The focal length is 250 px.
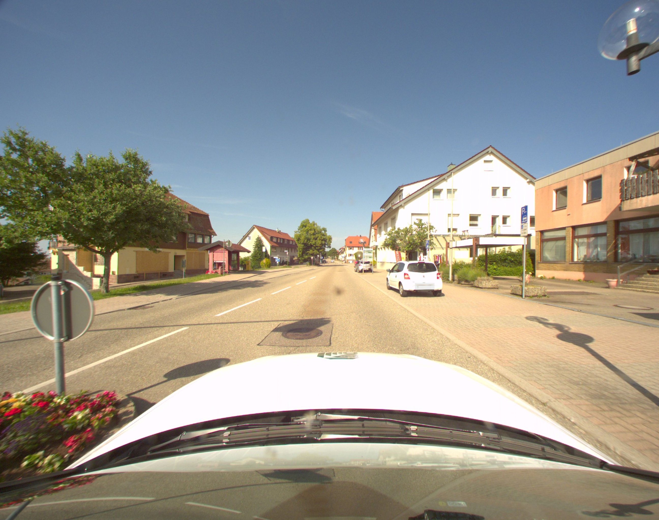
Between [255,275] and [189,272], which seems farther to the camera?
[189,272]

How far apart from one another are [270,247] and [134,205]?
56.5 m

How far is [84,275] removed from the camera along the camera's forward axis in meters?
28.2

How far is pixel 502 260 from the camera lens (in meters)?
21.9

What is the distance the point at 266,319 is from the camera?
6.65 meters

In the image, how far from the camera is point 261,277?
81.0 feet

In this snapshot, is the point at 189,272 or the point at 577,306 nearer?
the point at 577,306

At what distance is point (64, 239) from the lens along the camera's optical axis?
8906 mm

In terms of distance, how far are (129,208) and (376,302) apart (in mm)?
10380

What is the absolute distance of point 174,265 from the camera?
125 feet

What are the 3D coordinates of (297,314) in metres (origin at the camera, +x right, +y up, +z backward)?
(-1.07, -1.62, -7.21)

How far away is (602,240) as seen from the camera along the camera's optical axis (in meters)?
15.0

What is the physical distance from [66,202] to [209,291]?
6.50m

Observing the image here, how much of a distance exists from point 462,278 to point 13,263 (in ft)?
214

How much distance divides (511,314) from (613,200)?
1402cm

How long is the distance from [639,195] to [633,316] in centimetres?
863

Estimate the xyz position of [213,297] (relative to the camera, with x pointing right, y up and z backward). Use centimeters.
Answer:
(-538, -174, -1099)

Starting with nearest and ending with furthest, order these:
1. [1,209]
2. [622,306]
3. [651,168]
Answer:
1. [622,306]
2. [1,209]
3. [651,168]

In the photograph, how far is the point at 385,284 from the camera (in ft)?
49.1

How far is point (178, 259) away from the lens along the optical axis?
3838 centimetres

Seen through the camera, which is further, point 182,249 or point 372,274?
point 182,249

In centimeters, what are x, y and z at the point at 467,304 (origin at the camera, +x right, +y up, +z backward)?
(439, -151, -814)

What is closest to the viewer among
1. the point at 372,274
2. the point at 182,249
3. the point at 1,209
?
the point at 1,209
